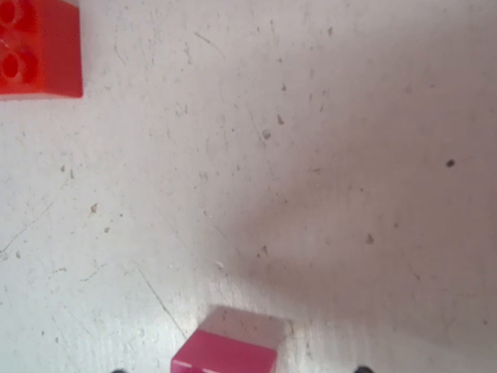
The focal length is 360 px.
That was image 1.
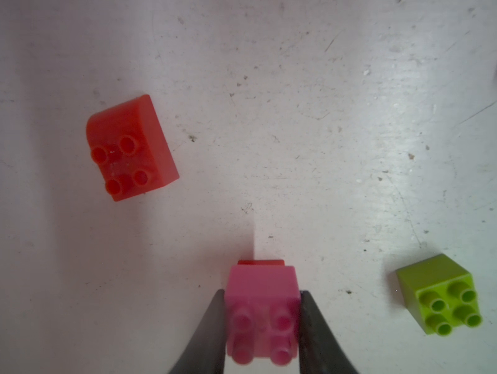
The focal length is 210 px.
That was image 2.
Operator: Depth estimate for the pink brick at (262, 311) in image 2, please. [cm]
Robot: Roughly 8.5 cm
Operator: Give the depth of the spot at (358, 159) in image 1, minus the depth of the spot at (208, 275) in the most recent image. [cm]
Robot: -3.0 cm
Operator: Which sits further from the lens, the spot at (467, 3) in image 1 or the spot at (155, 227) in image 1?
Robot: The spot at (155, 227) in image 1
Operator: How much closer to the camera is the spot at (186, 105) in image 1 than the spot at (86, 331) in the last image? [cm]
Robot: 3.7 cm
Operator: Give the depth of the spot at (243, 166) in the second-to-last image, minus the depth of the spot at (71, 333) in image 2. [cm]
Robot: -4.3 cm
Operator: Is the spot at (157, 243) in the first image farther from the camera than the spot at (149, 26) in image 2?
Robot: Yes
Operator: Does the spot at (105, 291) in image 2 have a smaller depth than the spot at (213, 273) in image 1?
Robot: No
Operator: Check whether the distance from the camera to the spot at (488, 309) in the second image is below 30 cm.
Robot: Yes
